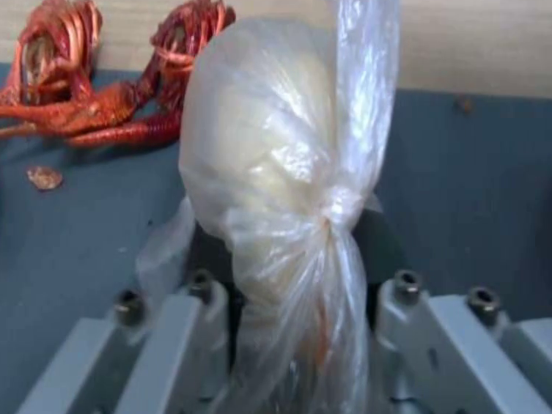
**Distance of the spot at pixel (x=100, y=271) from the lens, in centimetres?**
12.5

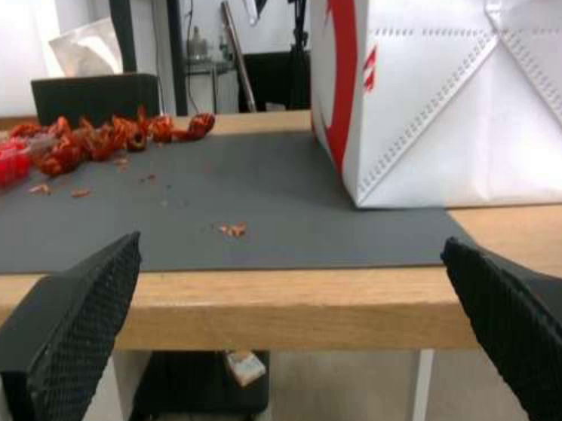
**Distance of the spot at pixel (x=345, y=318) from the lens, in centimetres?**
17.9

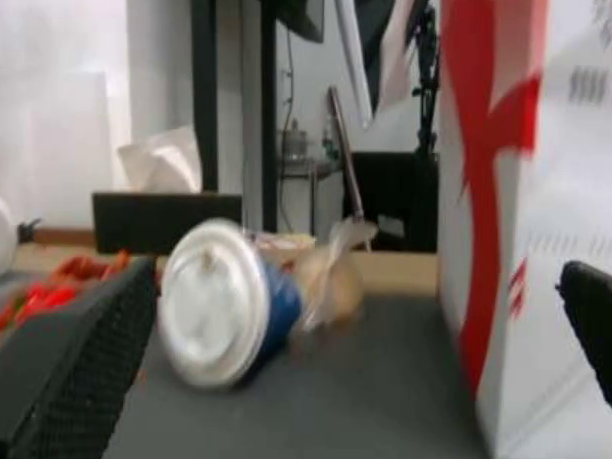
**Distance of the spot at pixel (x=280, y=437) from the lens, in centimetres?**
29.7

